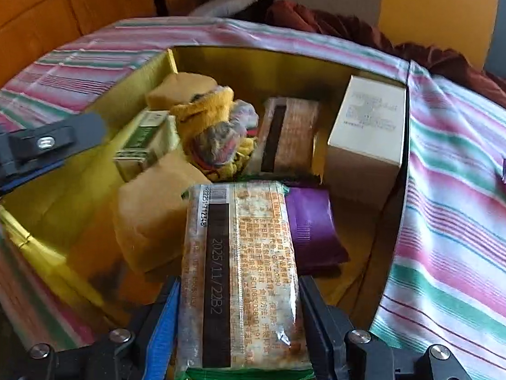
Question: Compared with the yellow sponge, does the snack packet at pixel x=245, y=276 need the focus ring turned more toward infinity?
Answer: no

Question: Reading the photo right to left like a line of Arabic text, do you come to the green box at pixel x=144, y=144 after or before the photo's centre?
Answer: after

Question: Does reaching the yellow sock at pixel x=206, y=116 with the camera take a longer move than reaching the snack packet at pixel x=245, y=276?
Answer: yes

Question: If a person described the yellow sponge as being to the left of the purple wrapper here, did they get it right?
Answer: yes

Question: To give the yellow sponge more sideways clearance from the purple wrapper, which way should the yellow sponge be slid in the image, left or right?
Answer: left

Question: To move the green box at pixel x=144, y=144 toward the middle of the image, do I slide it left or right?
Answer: right

